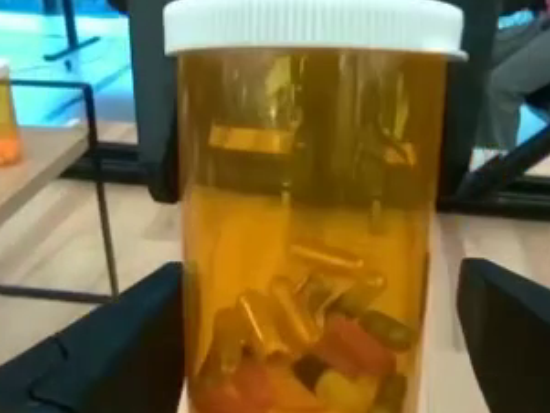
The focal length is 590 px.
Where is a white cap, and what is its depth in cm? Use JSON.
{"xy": [242, 17], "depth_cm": 7.9}
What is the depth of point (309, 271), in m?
0.08
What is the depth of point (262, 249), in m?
0.08
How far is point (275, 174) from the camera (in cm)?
8.2
